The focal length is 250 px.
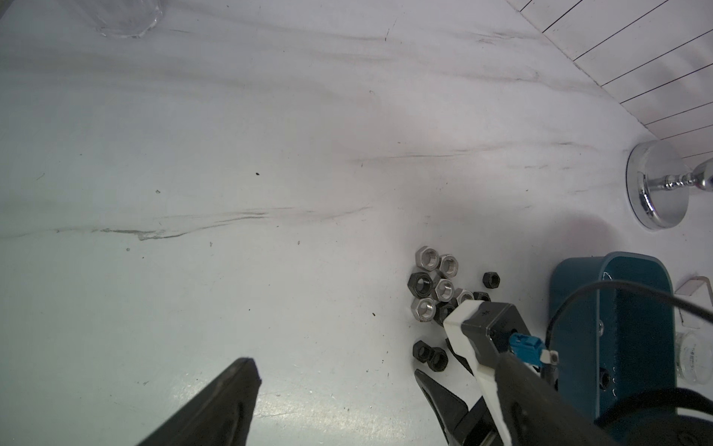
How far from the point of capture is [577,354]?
0.941ft

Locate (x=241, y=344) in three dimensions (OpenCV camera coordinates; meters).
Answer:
(-0.098, 0.097, 0.220)

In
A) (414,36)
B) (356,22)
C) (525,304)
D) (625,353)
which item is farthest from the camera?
(625,353)

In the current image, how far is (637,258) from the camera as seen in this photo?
0.30 m

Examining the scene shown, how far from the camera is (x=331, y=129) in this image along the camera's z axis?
25.8 centimetres

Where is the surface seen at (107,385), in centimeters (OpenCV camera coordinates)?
(-18.2, 11.1, 19.2)

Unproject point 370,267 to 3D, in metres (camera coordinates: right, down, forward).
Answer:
(0.015, 0.044, 0.261)

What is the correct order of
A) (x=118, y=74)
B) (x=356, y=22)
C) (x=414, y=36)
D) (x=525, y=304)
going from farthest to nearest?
1. (x=525, y=304)
2. (x=414, y=36)
3. (x=356, y=22)
4. (x=118, y=74)

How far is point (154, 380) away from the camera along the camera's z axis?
0.20 m

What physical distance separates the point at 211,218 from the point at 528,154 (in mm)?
396

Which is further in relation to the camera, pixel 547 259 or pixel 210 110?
pixel 547 259

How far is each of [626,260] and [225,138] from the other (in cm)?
50.2

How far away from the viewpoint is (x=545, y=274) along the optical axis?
1.116 ft

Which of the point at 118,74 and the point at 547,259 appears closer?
the point at 118,74

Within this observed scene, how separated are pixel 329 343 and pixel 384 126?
219 mm

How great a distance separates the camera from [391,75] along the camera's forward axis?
0.28 meters

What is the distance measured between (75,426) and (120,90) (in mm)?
233

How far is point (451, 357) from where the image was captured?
0.933 feet

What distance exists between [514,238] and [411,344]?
7.55 inches

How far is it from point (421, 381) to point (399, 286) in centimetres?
8.5

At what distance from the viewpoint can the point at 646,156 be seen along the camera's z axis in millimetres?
404

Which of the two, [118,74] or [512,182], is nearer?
[118,74]

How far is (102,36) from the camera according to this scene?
205 millimetres
